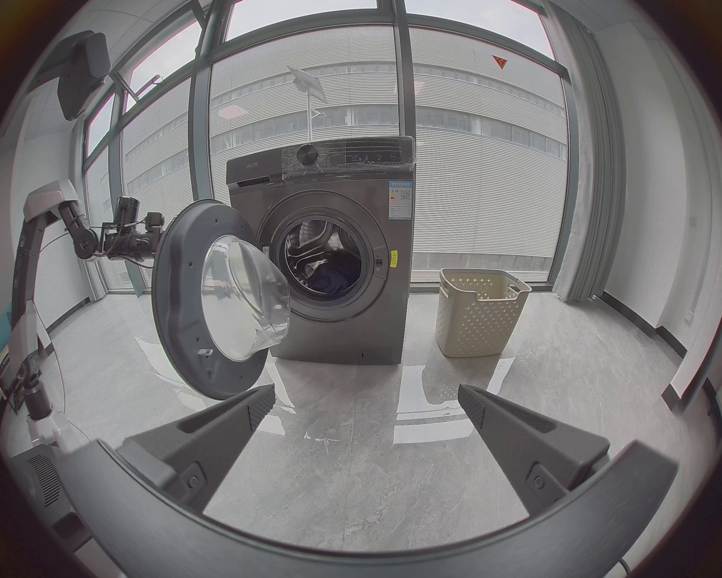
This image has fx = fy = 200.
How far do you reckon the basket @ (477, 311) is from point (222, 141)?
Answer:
192.9 cm
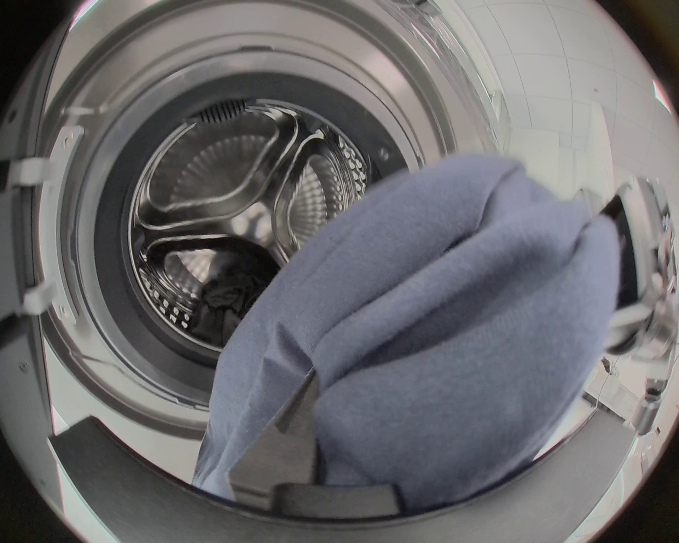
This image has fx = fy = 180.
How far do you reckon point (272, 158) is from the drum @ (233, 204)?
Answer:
12.2 cm
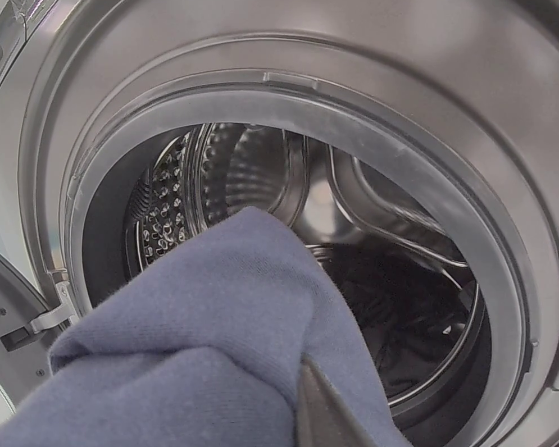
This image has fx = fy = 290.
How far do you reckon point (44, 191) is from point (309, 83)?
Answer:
23.1 cm
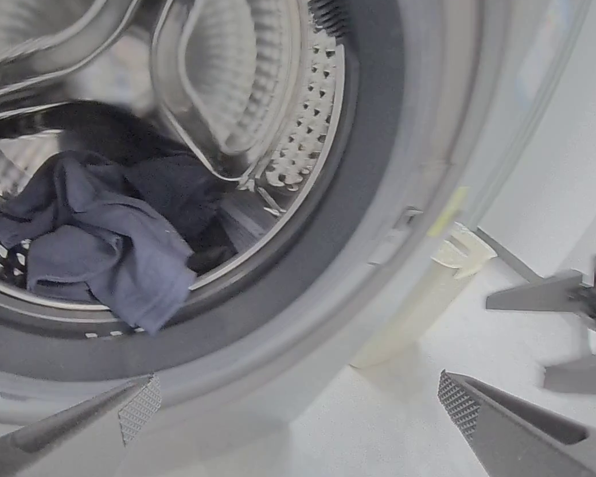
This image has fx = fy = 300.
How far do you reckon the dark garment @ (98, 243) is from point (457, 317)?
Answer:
122.8 cm
